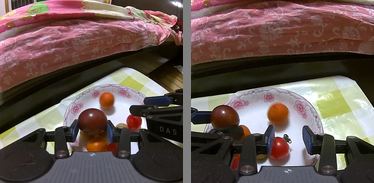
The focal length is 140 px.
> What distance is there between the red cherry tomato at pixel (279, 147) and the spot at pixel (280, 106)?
~0.063 metres
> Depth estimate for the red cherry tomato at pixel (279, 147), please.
~0.160 metres
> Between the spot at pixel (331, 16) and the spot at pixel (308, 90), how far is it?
~0.152 metres
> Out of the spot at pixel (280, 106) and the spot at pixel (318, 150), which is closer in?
the spot at pixel (318, 150)
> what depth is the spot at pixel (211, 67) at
~0.278 metres
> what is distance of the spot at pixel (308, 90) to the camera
~0.264 metres
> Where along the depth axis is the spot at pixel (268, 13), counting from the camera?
~0.234 metres
